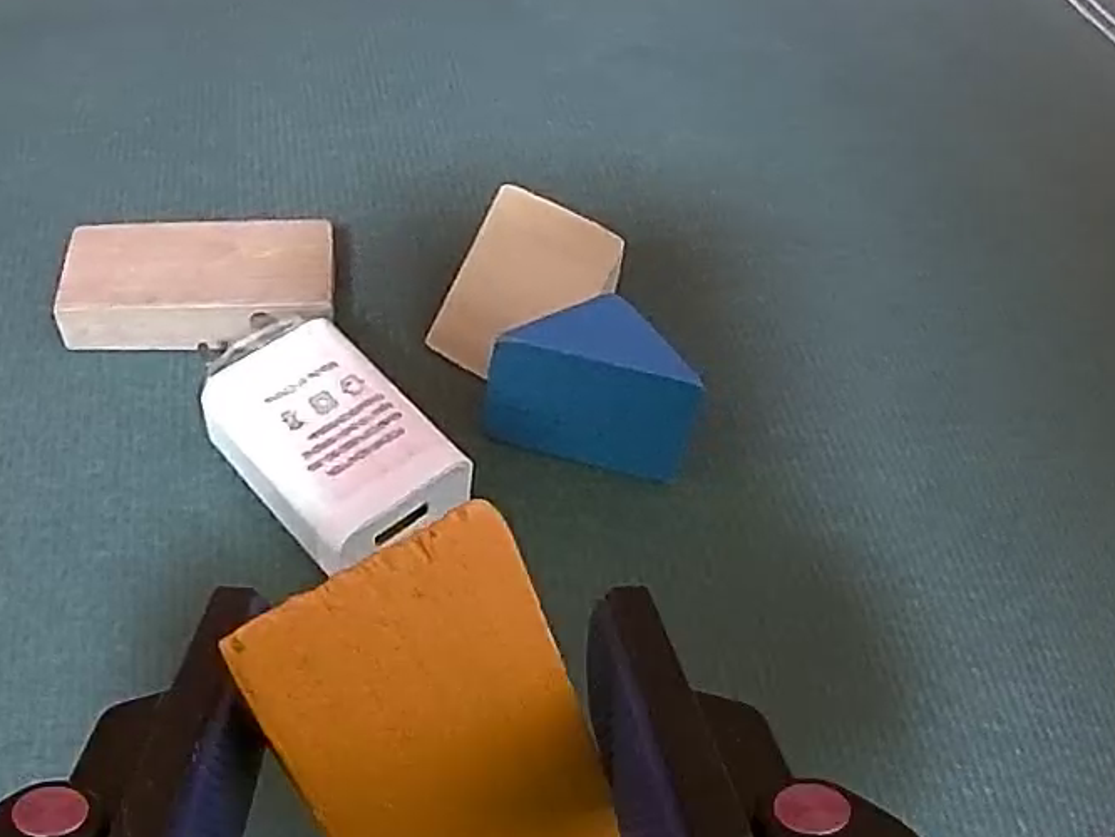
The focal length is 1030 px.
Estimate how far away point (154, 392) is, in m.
0.211
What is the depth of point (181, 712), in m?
0.092
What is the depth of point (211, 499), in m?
0.193
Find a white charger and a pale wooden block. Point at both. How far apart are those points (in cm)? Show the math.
White charger: pixel (335, 442), depth ≈ 17.6 cm
Pale wooden block: pixel (193, 283), depth ≈ 21.3 cm
Difference in the image plane ≈ 4.5 cm
Depth difference = 21.3 − 17.6 = 3.7 cm
Straight-line distance = √(difference in the image plane² + depth difference²) = √(4.5² + 3.7²) = 5.8 cm
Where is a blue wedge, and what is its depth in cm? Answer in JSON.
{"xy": [595, 400], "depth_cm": 18.7}
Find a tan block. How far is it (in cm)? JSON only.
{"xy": [528, 267], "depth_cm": 20.8}
